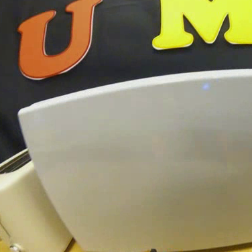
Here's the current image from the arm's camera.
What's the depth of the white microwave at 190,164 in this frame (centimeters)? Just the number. 18.8
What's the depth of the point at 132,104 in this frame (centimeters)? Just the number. 18.6
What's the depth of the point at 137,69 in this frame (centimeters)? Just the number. 57.9
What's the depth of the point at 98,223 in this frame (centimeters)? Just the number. 23.4
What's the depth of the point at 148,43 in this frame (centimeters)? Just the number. 56.6
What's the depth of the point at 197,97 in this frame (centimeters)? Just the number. 17.1
